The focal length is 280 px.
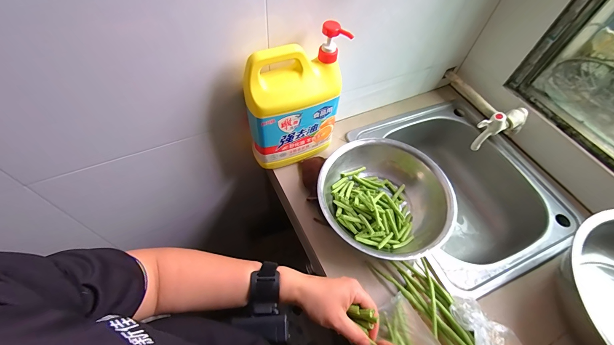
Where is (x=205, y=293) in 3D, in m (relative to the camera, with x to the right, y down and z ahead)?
(-0.122, 0.145, 0.340)

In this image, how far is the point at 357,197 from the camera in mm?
569

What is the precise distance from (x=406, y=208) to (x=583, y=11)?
52.1cm

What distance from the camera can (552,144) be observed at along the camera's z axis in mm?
667

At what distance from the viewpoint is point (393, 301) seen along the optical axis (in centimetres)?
47.8

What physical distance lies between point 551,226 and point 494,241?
5.63 inches

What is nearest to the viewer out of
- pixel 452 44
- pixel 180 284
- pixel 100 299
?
pixel 100 299

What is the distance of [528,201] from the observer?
69.9 centimetres

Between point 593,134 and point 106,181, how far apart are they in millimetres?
1050

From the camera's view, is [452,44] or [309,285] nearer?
[309,285]

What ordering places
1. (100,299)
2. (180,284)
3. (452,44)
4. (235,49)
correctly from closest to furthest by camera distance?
(100,299) → (180,284) → (235,49) → (452,44)

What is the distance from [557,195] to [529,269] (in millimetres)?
229

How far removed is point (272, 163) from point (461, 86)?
1.862ft

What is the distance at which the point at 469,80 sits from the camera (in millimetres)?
844

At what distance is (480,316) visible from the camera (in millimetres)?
418

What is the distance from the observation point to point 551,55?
0.640m

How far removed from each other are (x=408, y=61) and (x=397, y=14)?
0.148m

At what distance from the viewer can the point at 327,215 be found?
516mm

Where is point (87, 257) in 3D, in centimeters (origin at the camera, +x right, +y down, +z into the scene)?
(-20.4, 7.9, 26.3)

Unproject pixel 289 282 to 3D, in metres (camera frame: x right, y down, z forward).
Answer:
(-0.023, 0.139, 0.359)

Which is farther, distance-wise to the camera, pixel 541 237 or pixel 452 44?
pixel 452 44

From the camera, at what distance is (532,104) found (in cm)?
69.1

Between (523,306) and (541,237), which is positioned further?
(541,237)
